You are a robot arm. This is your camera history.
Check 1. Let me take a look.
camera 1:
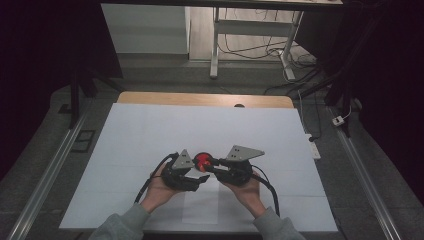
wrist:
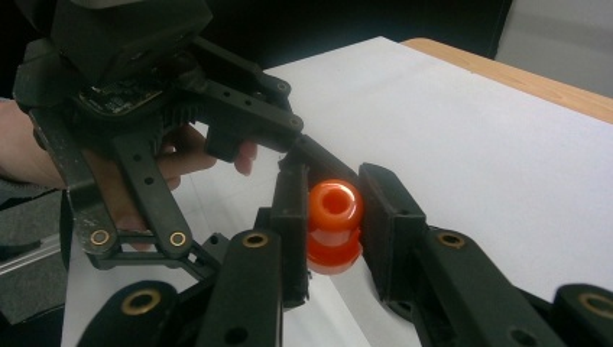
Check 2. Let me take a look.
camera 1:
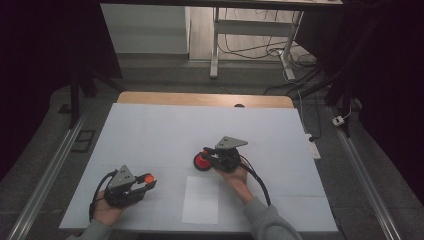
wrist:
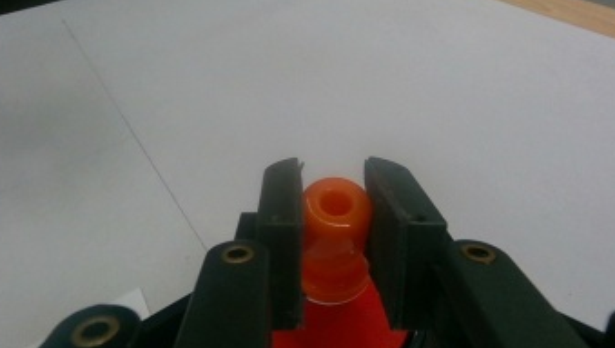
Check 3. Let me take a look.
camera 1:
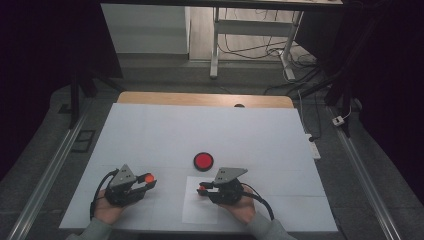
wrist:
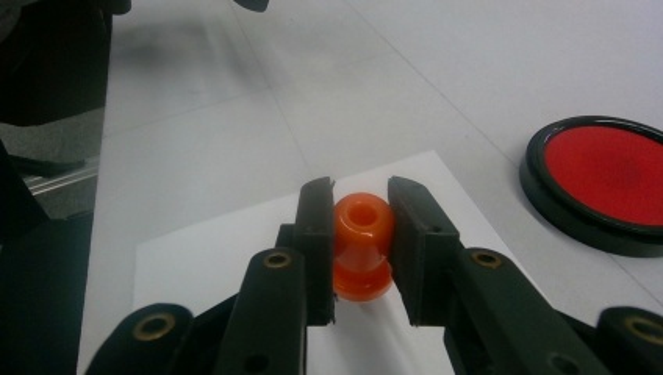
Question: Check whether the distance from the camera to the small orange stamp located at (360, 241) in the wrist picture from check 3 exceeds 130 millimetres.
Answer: no

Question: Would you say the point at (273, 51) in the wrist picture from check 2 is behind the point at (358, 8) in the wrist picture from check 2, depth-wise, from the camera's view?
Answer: no

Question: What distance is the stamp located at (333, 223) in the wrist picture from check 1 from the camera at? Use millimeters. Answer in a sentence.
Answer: Seen from the camera, the stamp located at (333, 223) in the wrist picture from check 1 lies at a depth of 93 millimetres.

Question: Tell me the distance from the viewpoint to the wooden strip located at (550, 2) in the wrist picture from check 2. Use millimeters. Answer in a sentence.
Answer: The wooden strip located at (550, 2) in the wrist picture from check 2 lies at roughly 356 millimetres from the camera.

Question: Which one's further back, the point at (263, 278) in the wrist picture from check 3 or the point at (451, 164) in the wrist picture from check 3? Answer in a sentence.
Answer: Between the point at (263, 278) in the wrist picture from check 3 and the point at (451, 164) in the wrist picture from check 3, the more distant from the lens is the point at (451, 164) in the wrist picture from check 3.

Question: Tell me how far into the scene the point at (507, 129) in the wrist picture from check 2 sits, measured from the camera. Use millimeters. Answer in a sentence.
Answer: The point at (507, 129) in the wrist picture from check 2 is at a depth of 212 millimetres.

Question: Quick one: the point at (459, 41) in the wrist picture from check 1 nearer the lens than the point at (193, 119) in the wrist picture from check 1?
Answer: no

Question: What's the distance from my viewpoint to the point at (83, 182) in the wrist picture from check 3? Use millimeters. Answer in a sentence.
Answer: Relative to the camera, the point at (83, 182) in the wrist picture from check 3 sits at a depth of 1129 millimetres.

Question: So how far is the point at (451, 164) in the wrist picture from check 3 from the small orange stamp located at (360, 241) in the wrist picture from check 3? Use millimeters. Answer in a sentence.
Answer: Between the point at (451, 164) in the wrist picture from check 3 and the small orange stamp located at (360, 241) in the wrist picture from check 3, the distance is 104 millimetres.

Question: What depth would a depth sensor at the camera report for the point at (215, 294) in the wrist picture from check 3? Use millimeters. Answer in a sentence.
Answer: The range from the camera to the point at (215, 294) in the wrist picture from check 3 is 135 millimetres.

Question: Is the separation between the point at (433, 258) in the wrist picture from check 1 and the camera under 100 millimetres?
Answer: yes

